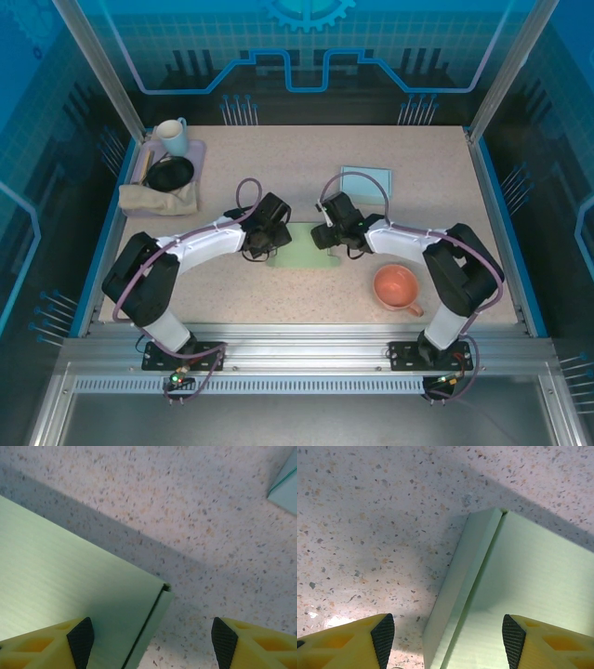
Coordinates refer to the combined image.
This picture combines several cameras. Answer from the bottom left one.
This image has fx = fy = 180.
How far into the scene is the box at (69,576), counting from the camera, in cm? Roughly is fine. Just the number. 10
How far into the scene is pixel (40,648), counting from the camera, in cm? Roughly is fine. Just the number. 7
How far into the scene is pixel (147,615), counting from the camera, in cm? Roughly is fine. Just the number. 10
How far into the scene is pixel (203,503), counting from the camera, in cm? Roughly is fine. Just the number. 15
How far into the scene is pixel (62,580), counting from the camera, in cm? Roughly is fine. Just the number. 10
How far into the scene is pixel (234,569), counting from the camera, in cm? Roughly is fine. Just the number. 14
